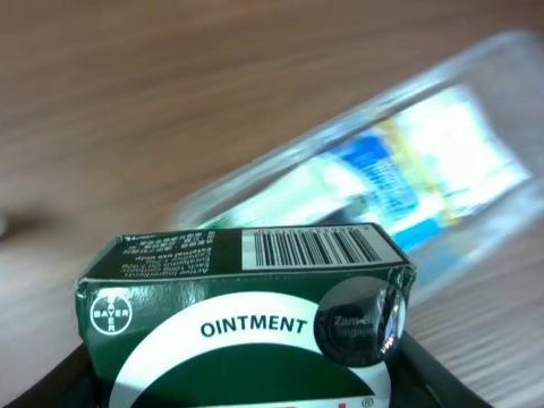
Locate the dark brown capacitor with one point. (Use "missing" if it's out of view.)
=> missing
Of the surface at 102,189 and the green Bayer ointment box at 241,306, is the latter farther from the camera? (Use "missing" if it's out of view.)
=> No.
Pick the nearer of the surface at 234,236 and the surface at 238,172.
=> surface at 234,236
